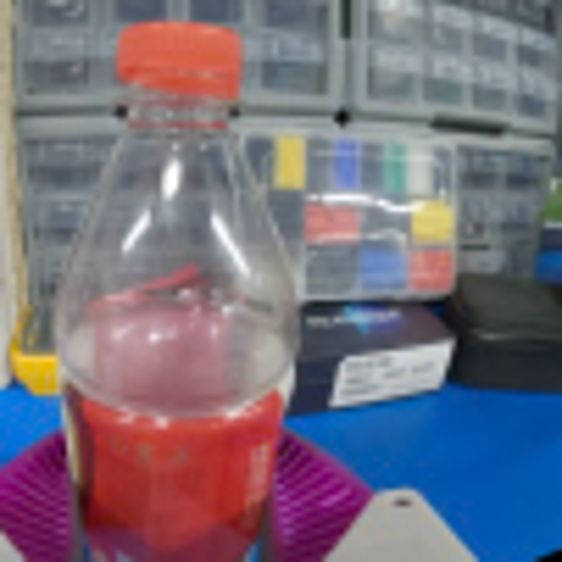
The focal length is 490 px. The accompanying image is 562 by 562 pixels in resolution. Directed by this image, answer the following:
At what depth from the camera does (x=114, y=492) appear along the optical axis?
0.334ft

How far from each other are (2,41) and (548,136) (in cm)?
53.5

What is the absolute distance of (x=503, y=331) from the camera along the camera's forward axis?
0.354 m

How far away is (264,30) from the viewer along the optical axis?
356 millimetres

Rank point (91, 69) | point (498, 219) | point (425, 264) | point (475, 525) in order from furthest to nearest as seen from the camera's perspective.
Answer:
point (498, 219) > point (425, 264) > point (91, 69) > point (475, 525)

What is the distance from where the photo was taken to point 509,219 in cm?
48.1

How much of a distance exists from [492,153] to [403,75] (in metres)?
0.127

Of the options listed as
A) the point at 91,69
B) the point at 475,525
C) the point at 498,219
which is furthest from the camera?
the point at 498,219

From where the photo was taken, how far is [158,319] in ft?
0.288

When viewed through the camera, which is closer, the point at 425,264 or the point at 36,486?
the point at 36,486

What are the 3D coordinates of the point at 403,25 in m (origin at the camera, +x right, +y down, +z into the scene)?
(0.120, -0.218, 0.379)

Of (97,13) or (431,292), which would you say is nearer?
(97,13)

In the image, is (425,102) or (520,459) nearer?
(520,459)

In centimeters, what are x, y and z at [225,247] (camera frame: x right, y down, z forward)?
(-1.0, -0.6, 9.1)

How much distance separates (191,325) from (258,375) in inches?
0.71

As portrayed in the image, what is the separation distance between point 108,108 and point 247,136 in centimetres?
11.4

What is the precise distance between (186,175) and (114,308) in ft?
0.095

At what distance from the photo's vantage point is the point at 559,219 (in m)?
0.413

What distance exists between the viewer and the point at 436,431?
341mm

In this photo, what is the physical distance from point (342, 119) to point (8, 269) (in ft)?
0.974

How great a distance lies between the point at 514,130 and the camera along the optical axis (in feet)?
1.480

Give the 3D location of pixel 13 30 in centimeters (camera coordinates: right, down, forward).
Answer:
(-20.0, -19.5, 30.0)

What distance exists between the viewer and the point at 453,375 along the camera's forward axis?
391 millimetres
